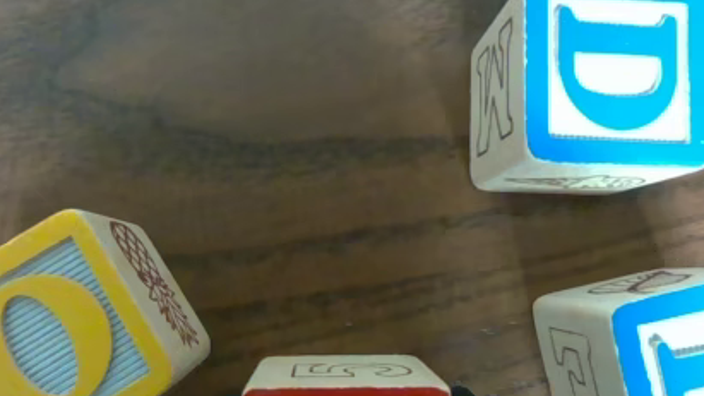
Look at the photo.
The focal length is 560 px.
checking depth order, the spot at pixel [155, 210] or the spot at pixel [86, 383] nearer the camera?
The spot at pixel [86, 383].

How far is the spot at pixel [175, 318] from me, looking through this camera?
3.6 in.

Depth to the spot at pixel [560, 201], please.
4.5 in.

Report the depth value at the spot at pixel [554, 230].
4.4 in.

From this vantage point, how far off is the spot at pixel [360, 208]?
4.3 in.

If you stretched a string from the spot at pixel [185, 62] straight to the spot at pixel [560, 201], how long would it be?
3.2 in.

